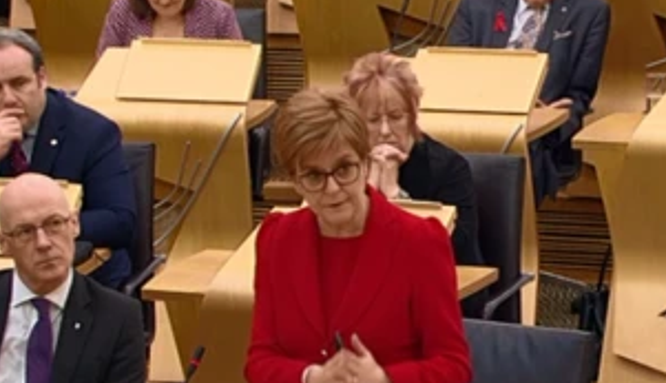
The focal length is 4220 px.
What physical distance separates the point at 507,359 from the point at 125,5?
4.51m

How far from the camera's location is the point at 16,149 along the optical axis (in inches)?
328

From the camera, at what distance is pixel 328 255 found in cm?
567

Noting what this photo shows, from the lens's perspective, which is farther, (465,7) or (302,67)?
(302,67)

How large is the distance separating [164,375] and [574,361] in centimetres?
363

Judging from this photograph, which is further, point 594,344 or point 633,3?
point 633,3

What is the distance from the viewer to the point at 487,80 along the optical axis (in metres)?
9.60

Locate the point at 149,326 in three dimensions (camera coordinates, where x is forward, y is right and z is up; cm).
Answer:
(948, -41, -30)

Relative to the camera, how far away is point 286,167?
218 inches

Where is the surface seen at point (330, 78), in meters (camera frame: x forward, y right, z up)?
(11.93, -0.01, 0.32)

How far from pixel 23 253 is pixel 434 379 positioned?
1.13 metres

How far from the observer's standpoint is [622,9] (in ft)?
37.6

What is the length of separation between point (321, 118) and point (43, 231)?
1010 mm

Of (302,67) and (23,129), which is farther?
(302,67)

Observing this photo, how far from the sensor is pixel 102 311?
637 cm

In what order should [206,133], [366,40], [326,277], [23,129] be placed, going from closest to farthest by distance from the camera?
[326,277], [23,129], [206,133], [366,40]

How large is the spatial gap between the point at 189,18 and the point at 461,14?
2.44ft

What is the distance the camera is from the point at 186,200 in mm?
9951

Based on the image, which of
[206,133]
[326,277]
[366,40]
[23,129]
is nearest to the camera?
[326,277]

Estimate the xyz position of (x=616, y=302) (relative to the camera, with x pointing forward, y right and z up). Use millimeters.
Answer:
(9478, 637, -249)

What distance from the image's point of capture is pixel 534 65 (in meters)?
9.59

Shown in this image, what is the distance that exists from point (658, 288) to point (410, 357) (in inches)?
148

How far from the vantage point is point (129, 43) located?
10647 millimetres
